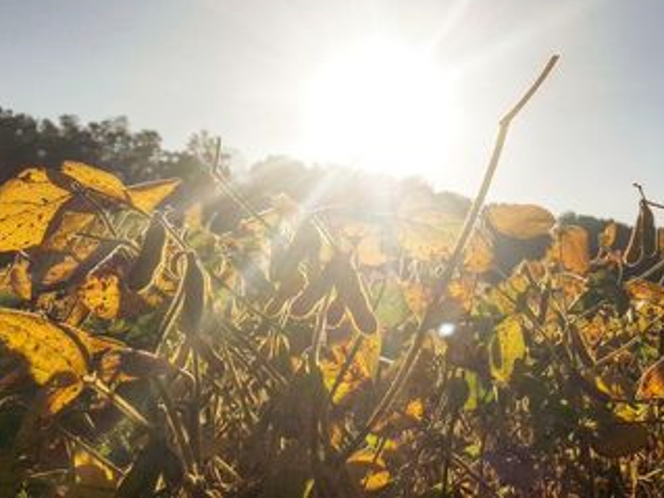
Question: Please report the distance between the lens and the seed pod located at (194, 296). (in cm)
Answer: 45

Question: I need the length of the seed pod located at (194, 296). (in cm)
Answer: 4

